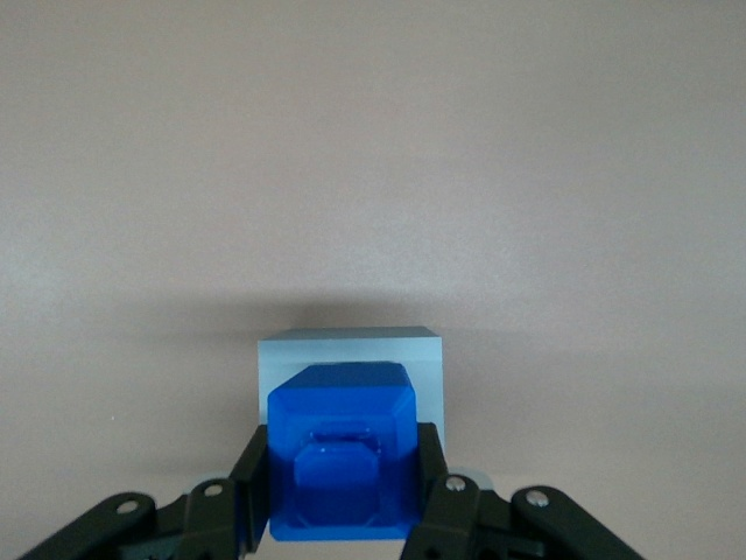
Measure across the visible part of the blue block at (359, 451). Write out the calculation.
Real size ≈ 4.3 cm
Opposite edges: (271, 453), (415, 450)
Size in the image = √((415 − 271)² + (453 − 450)²) = 144 px
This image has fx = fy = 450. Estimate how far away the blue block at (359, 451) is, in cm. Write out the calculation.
Depth = focal length × real size / size in the image = 450 × 4.3 / 144 = 13.4 cm
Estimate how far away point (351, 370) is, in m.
0.17
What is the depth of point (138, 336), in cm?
29.5
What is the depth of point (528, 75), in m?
0.30
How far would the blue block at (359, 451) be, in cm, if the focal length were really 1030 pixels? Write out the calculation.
Depth = focal length × real size / size in the image = 1030 × 4.3 / 144 = 30.8 cm
